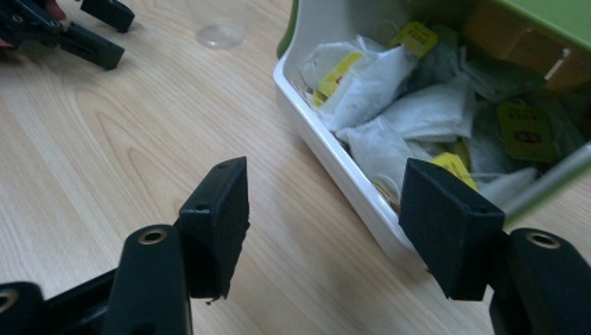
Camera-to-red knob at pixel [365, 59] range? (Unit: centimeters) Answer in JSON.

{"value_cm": null}

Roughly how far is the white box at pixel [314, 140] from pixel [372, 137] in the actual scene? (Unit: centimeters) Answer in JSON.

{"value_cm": 2.9}

